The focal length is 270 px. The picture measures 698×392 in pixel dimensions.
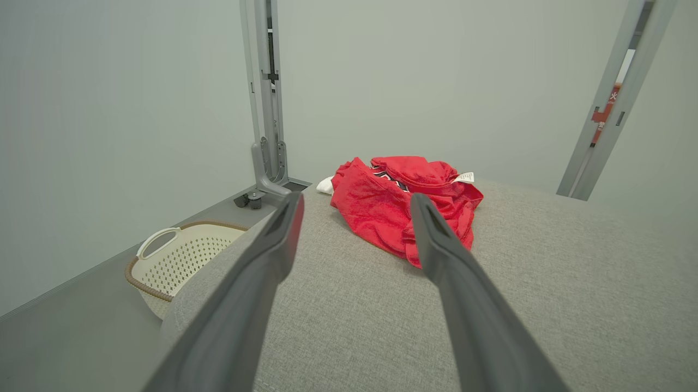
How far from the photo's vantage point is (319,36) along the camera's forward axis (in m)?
0.875

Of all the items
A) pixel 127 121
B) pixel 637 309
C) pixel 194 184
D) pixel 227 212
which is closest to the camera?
pixel 637 309

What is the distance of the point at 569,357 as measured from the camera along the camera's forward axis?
0.689 feet

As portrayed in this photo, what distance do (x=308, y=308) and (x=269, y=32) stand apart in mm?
989

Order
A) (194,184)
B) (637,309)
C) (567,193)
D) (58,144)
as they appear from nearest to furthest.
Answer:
1. (637,309)
2. (58,144)
3. (567,193)
4. (194,184)

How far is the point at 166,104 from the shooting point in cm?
70.0

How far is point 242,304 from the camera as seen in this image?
6.2cm

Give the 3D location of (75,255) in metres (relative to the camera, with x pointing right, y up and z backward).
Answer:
(-0.642, -0.164, -0.594)

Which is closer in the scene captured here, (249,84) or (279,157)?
(249,84)

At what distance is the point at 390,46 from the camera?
79.1 centimetres

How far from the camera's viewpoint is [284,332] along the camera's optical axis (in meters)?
0.241

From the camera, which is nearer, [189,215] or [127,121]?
[127,121]

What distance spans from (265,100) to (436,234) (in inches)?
42.00

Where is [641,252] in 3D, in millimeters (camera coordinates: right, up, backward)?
(372, -85, -317)

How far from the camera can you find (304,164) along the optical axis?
3.659ft

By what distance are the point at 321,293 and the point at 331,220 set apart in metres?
0.126

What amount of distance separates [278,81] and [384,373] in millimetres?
1018

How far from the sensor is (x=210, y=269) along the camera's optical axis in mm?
317

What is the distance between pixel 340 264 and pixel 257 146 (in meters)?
0.833

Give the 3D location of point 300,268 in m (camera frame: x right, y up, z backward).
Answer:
(-0.054, -0.093, -0.298)

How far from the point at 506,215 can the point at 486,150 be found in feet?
1.518

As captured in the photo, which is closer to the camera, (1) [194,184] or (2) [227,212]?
(1) [194,184]

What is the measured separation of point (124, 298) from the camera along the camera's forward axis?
650mm
